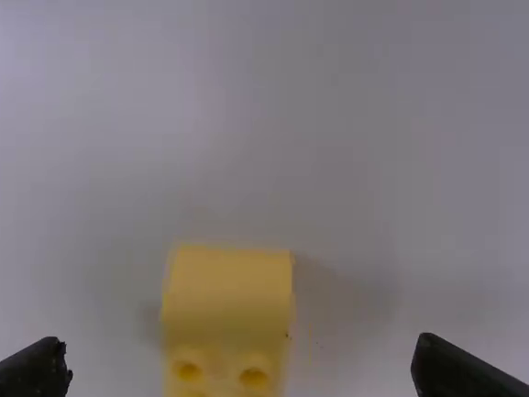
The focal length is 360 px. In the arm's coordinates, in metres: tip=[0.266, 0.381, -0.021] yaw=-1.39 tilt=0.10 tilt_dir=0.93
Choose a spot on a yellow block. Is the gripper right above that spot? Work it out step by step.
Yellow block: at (227, 321)
Going straight down, the gripper lands at: (239, 356)
Gap right in the image ≈ -0.002 m
Gap up in the image ≈ 0.016 m
Image right, in the arm's axes = (cos(yaw), sin(yaw)) = (cos(-1.39), sin(-1.39)) = (0.180, -0.984)
Image up, in the arm's axes = (-sin(yaw), cos(yaw)) = (0.984, 0.180)
Move = gap right × image right + gap up × image up = -0.002 × (0.180, -0.984) + 0.016 × (0.984, 0.180) = (0.015, 0.005) m
Target = tip + move = (0.266, 0.381) + (0.015, 0.005) = (0.281, 0.386) m
Length of the move = √(0.015² + 0.005²) = 0.016 m
Lined up (within 0.02 m)? 0.016 < 0.02, so yes
